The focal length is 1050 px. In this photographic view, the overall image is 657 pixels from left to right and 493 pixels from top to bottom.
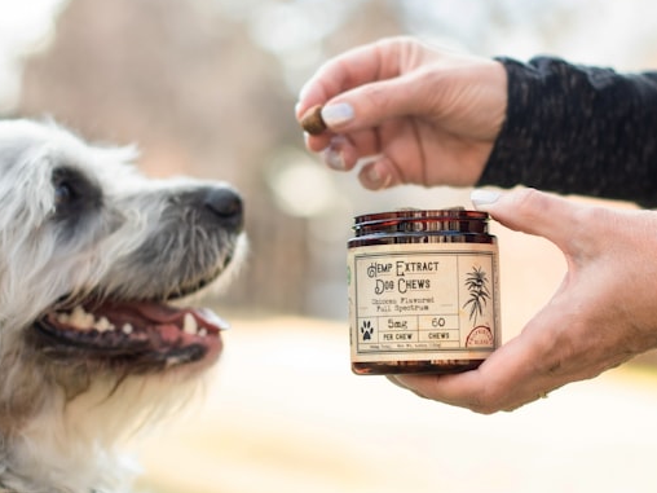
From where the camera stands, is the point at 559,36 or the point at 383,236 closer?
the point at 383,236

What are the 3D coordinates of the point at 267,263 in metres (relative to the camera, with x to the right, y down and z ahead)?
(-1.08, 0.30, 18.56)

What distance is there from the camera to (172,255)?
2.54m

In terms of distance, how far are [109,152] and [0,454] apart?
947 mm

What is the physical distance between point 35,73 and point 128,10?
240cm

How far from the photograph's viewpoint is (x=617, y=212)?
1461 mm

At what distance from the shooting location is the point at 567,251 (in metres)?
1.49

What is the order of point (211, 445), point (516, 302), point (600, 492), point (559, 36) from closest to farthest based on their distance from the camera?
point (600, 492)
point (211, 445)
point (516, 302)
point (559, 36)

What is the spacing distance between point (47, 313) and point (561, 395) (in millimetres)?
8466

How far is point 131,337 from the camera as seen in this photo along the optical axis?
243 centimetres

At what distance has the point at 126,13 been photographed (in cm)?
2230

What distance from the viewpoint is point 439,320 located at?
1580 mm

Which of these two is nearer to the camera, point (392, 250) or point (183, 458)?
point (392, 250)

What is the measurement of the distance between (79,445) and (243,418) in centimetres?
717

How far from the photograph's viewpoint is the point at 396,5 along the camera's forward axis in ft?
77.2

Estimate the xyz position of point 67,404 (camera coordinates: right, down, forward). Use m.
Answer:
(-0.57, 0.34, 2.30)

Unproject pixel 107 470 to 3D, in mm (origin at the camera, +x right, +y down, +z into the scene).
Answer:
(-493, 501, 2360)

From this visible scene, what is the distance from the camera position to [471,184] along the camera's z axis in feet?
7.26

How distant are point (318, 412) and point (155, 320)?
7.26m

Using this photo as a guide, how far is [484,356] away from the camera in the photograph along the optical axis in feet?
5.23

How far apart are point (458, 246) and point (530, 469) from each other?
21.5 feet

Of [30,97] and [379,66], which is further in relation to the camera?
[30,97]

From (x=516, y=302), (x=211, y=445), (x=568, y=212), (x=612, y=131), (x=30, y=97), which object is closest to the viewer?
(x=568, y=212)
